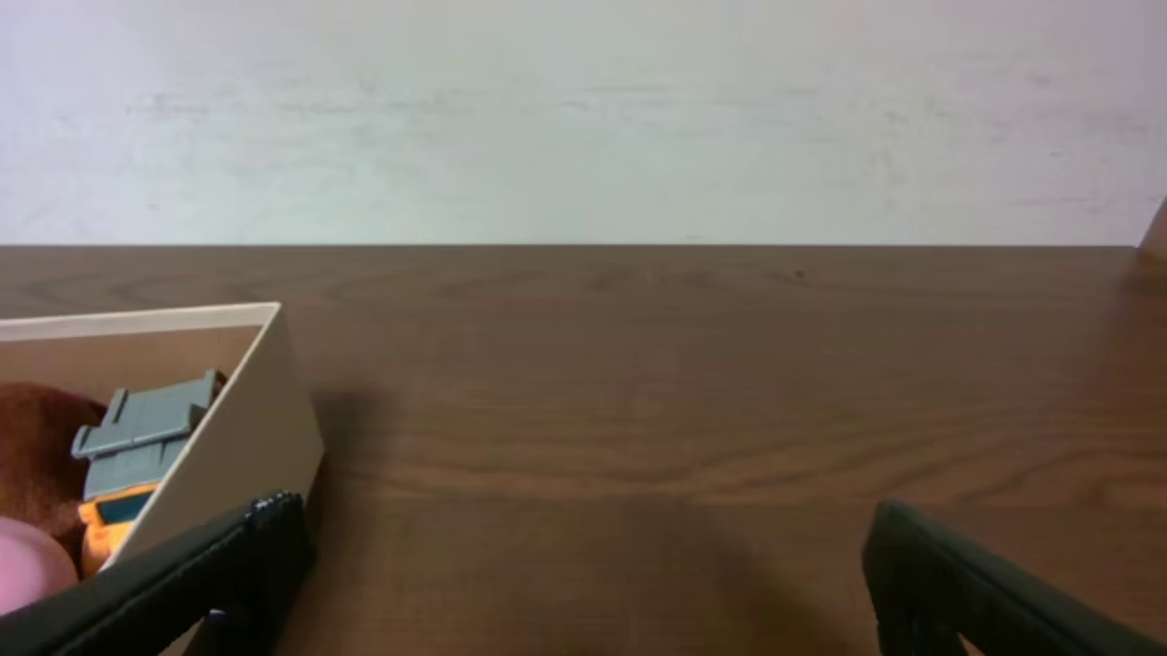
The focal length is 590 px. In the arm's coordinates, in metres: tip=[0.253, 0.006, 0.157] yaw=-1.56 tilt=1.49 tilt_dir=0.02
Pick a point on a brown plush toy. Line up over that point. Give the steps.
Brown plush toy: pixel (46, 412)
Spot straight below the gripper: below the image
Error right in the image ≈ -0.252 m
Error up in the image ≈ 0.149 m
Image right, in the arm's axes = (cos(yaw), sin(yaw)) = (cos(-1.56), sin(-1.56)) = (0.011, -1.000)
Image up, in the arm's axes = (-sin(yaw), cos(yaw)) = (1.000, 0.011)
Move = error right × image right + error up × image up = -0.252 × (0.011, -1.000) + 0.149 × (1.000, 0.011) = (0.146, 0.254) m
Goal = tip + move = (0.253, 0.006) + (0.146, 0.254) = (0.399, 0.260) m
Distance to move = √(0.146² + 0.254²) = 0.293 m
Lined up already (within 0.02 m)? 0.293 ≥ 0.02, so no
